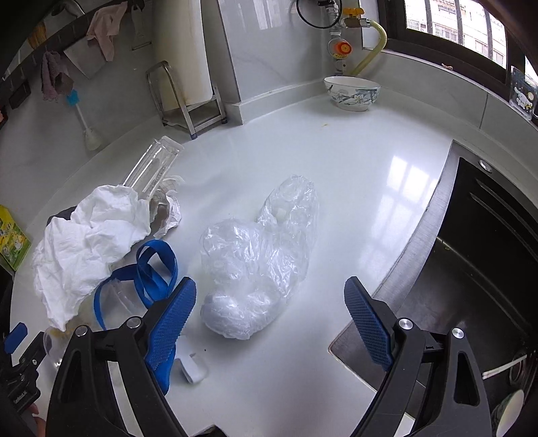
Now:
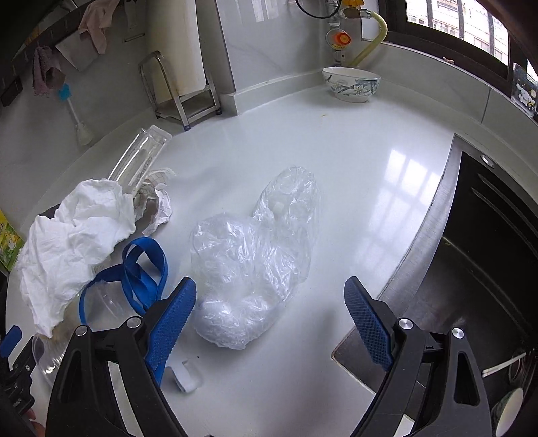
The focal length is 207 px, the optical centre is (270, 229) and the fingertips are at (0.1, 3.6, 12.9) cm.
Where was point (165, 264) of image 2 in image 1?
[175, 264]
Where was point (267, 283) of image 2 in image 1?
[270, 280]
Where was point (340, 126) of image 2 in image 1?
[341, 136]
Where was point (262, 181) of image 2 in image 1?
[266, 189]
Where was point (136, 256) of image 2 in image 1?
[148, 257]
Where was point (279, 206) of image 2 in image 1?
[281, 213]
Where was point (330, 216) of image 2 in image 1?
[331, 222]
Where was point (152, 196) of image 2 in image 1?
[163, 201]
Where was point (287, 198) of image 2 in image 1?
[288, 205]
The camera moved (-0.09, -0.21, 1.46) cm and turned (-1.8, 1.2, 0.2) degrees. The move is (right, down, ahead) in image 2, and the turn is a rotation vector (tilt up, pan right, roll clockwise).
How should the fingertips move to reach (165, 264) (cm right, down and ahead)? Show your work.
Match in image 1: (175, 264)
Lens distortion: too large to triangulate
Estimated depth: about 14.6 cm
Right of the camera: about -8.2 cm
Down from the camera: about 2.7 cm
Offset = (right, down, depth) - fingertips = (-8.2, 2.7, 14.6) - (0.1, 3.6, 12.9) = (-8.3, -0.9, 1.7) cm
Between the fingers? no
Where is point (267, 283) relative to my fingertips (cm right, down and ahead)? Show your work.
Match in image 1: (270, 280)
Lens distortion: small
With the camera's turn undone = (270, 280) rotated by (1.8, -1.2, -0.2) degrees = (266, 273)
Shift in y = 273 - 283 = -10 px
Pixels from centre = 273 - 229 = 44 px
Depth = (focal length * move down - pixels from centre * move ahead) / shift = (207 * (-0.21) - 44 * 1.46) / (-10) = (-43.47 - 64.24) / (-10) = -107.71 / (-10) = 10.8 cm
Right of the camera = (x - centre x) * depth / focal length = (267 - 270) * 10.8 / 207 = -0.2 cm
Down from the camera = (y - centre y) * depth / focal length = (283 - 229) * 10.8 / 207 = 2.8 cm
Offset = (right, down, depth) - fingertips = (-0.2, 2.8, 10.8) - (0.1, 3.6, 12.9) = (-0.3, -0.8, -2.1) cm
Between the fingers? maybe
